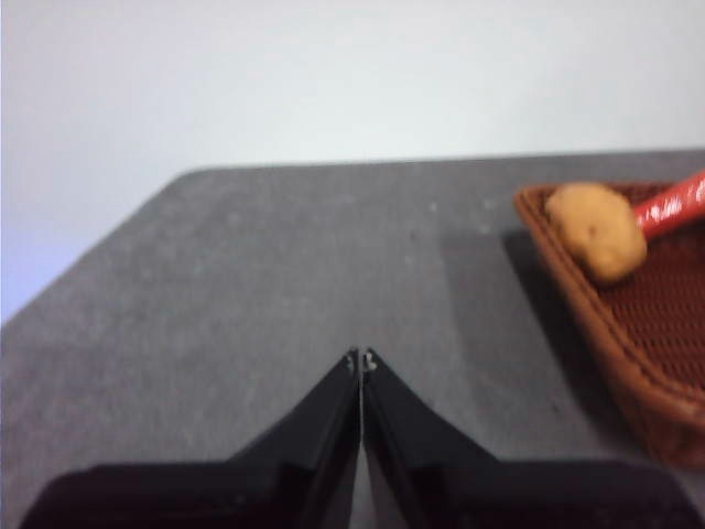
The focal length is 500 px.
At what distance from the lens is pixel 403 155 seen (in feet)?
2.45

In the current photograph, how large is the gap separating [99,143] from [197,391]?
0.58 m

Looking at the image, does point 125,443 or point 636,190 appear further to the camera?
point 636,190

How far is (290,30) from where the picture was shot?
684 millimetres

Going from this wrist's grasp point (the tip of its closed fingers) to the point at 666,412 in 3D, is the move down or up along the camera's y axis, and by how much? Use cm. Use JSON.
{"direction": "down", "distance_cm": 3.6}

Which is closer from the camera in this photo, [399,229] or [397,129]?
[399,229]

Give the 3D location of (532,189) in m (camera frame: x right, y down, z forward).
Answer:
(0.155, -0.069, 0.452)

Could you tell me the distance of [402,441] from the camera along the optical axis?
8.4 centimetres

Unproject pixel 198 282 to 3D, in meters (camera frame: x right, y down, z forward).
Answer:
(-0.145, 0.016, 0.449)

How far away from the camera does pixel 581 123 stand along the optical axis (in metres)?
0.72

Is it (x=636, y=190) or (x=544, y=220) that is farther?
(x=636, y=190)

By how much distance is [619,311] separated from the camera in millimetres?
359

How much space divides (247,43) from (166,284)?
407mm

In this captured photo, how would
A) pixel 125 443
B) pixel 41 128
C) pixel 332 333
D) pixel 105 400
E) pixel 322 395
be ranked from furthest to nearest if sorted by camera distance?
1. pixel 41 128
2. pixel 332 333
3. pixel 105 400
4. pixel 125 443
5. pixel 322 395

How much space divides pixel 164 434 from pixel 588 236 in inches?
12.39

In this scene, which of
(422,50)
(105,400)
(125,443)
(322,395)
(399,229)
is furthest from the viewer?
(422,50)

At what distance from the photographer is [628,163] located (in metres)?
0.68

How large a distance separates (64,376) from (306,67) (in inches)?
20.41

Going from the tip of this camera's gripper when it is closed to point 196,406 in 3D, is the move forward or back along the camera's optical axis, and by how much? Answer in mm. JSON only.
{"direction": "forward", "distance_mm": 178}

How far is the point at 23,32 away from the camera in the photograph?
692 mm

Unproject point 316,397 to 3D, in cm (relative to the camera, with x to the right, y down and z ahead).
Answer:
(-0.9, 2.7, 10.2)

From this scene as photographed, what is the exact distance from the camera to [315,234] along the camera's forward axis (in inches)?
20.84

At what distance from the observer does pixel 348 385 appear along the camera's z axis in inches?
4.27

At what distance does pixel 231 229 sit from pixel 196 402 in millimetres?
273

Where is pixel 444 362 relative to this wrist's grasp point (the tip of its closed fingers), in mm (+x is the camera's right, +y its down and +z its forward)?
(56, 38, 203)

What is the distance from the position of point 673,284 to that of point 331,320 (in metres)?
0.26

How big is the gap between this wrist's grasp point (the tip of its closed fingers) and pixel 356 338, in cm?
23.2
